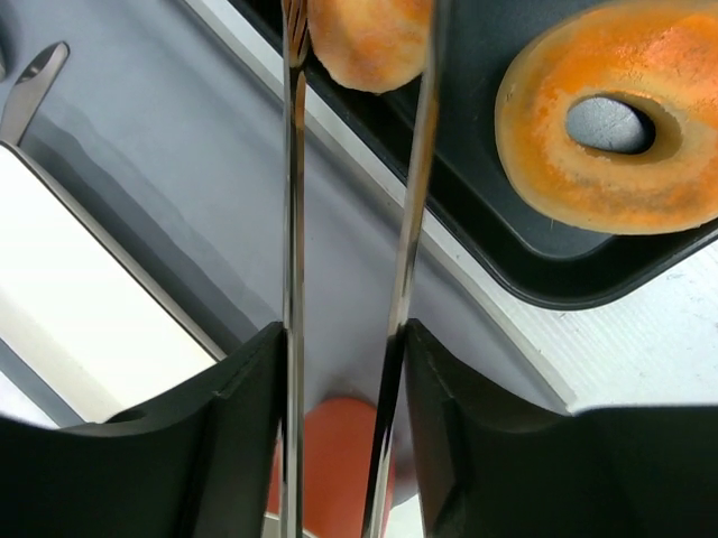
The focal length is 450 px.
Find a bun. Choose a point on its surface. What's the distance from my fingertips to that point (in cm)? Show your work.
Where the fingertips would meet: at (345, 329), depth ≈ 14.9 cm
Bun: at (370, 39), depth ≈ 17.2 cm
Ahead = object depth − fingertip depth = 17.2 − 14.9 = 2.3 cm
Right of the fingertips ≈ 0.9 cm
Down from the fingertips ≈ -11.0 cm
Total distance = √(ahead² + right² + down²) = √(2.3² + 0.9² + (-11.0)²) = 11.3 cm
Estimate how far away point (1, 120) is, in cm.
29.3
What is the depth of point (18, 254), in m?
0.31
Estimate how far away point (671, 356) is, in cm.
21.2
